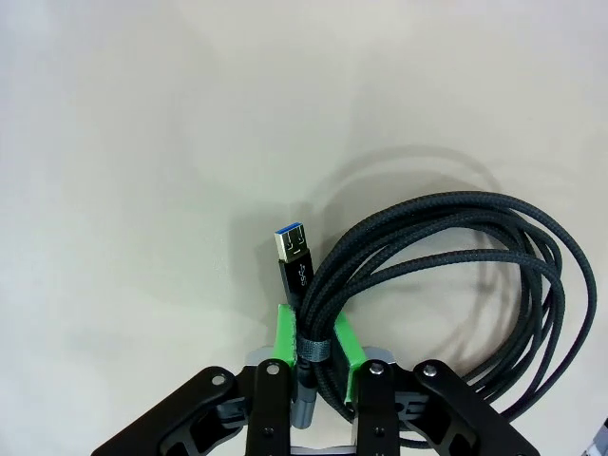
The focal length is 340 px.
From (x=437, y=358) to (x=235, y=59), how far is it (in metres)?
0.177

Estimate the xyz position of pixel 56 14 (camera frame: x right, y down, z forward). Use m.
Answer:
(-0.131, -0.116, 0.118)

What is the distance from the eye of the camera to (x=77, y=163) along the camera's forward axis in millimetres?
143

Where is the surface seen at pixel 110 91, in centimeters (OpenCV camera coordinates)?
(-9.1, -6.7, 13.2)

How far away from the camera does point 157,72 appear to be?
12.9 centimetres

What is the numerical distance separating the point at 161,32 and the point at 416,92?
114 mm

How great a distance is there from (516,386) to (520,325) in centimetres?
5.8

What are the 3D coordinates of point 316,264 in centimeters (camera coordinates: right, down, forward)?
(0.5, 1.3, 15.4)

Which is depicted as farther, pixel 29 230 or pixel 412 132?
pixel 29 230

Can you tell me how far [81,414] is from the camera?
0.655 feet

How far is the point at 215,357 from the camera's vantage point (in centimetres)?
17.3

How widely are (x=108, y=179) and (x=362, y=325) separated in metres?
0.143

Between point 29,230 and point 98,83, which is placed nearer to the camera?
point 98,83

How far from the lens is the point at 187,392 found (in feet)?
0.310

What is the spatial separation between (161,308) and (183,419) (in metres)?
0.090

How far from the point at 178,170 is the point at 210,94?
0.118 feet

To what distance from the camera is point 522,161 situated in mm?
135

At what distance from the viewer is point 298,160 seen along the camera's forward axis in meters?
0.140

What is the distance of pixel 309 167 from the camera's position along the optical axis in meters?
0.141

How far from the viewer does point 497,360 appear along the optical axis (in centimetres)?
16.1
